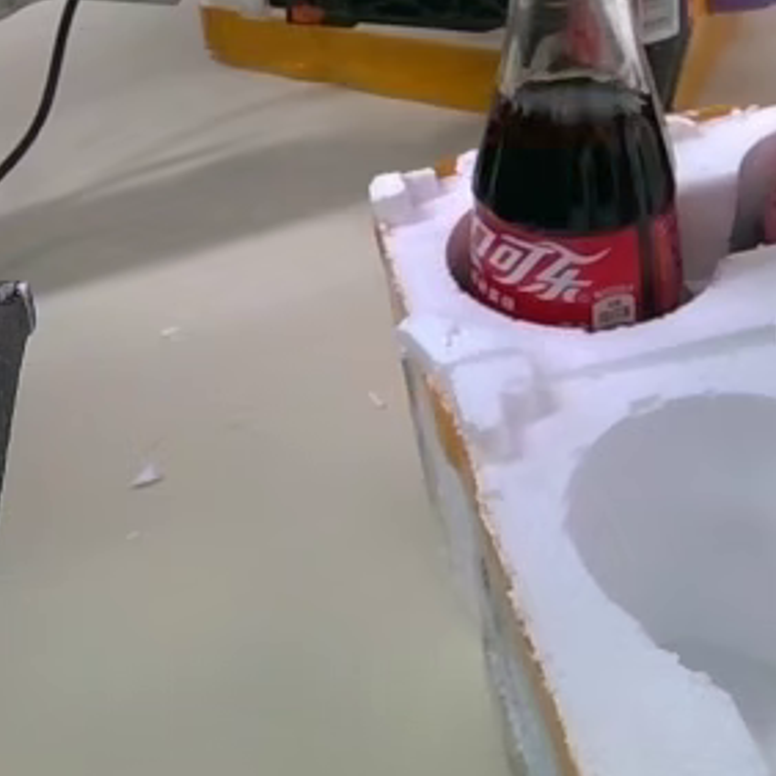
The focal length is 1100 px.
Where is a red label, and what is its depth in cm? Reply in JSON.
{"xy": [529, 273], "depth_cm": 25.1}
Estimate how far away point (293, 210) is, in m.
0.483
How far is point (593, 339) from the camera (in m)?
0.244
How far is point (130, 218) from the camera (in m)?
0.496
